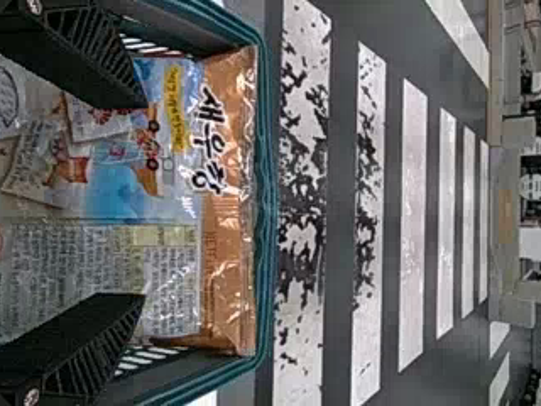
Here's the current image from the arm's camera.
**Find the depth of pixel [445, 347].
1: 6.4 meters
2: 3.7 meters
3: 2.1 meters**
2

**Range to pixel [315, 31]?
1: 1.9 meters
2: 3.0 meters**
1

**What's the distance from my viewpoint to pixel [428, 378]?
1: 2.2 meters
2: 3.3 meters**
2

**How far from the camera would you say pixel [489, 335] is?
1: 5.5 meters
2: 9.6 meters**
1

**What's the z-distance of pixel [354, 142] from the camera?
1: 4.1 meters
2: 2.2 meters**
2

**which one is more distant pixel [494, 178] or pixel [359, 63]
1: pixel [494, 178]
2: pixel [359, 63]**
1

